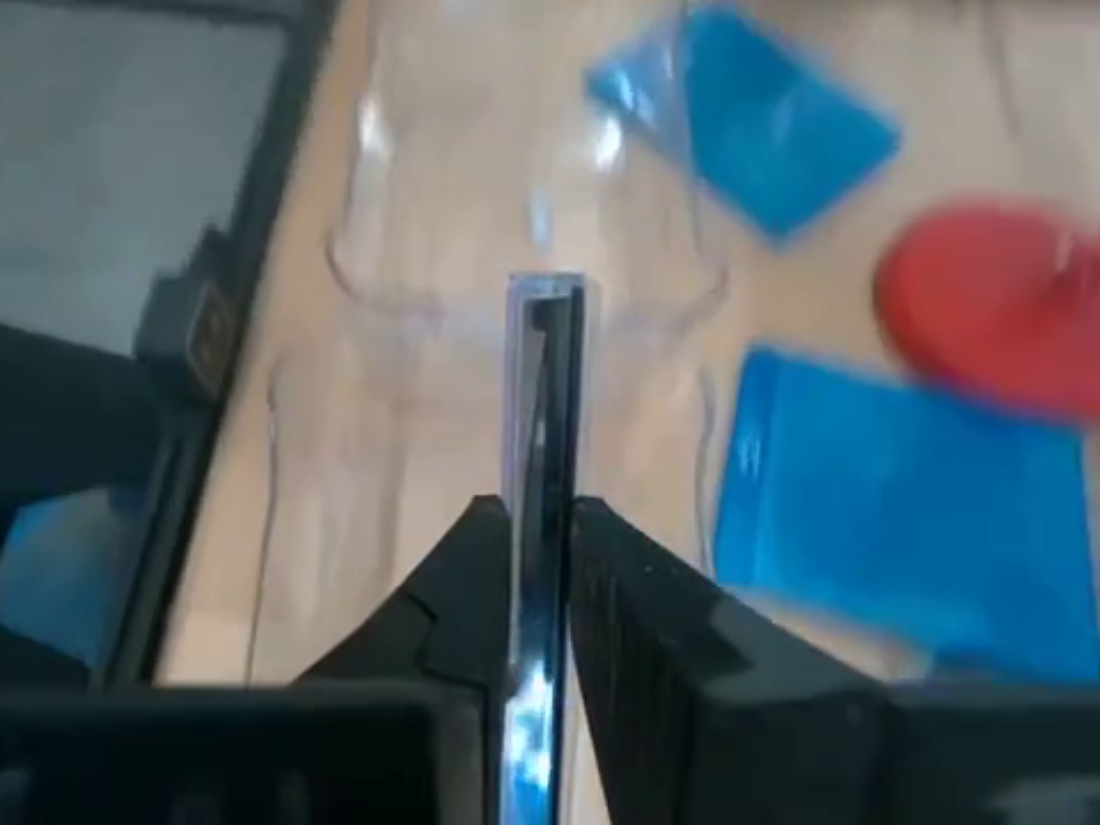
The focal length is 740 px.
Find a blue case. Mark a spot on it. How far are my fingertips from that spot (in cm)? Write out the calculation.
Where the fingertips would meet: pixel (551, 539), depth ≈ 10.9 cm
Blue case: pixel (904, 503), depth ≈ 36.0 cm
Forward = object depth − fingertip depth = 36.0 − 10.9 = 25.1 cm
Right of the fingertips ≈ 19.7 cm
Down from the fingertips ≈ 2.5 cm
Straight-line distance = √(forward² + right² + down²) = √(25.1² + 19.7² + 2.5²) = 32.0 cm
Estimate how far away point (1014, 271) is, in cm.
41.6
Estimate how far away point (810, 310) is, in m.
0.423
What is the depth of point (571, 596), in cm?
10.1
